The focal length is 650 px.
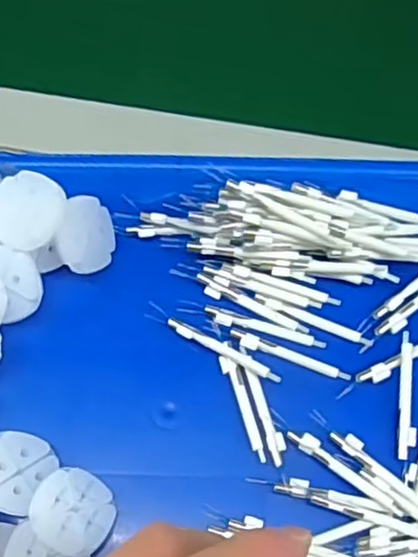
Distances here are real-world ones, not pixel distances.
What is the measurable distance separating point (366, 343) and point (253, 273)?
2.50 inches

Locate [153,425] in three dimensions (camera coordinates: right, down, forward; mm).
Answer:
(-26, 68, 293)

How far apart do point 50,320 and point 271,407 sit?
4.45 inches

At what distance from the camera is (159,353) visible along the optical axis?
1.008 ft

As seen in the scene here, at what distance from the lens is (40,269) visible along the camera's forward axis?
0.315 metres

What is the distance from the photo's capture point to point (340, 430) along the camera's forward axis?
297mm

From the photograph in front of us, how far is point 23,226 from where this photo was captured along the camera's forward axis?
300 mm

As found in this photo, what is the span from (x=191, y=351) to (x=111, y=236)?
0.071 meters

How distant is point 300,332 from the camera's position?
1.040ft

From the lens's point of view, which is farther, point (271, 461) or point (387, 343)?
point (387, 343)

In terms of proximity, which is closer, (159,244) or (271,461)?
(271,461)

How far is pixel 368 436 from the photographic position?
29.6 cm

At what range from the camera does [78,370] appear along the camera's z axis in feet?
0.988

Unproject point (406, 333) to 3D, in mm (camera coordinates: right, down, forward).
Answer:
(93, 27, 317)

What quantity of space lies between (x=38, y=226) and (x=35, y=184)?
0.061 ft

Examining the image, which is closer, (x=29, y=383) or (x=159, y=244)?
(x=29, y=383)

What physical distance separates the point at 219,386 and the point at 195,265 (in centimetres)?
6.3

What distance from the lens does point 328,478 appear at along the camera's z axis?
28.4 cm

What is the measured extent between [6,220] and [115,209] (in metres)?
0.057

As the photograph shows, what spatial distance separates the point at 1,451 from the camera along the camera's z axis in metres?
0.264

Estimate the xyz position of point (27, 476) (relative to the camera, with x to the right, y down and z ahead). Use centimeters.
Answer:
(-7.8, 8.5, 26.4)
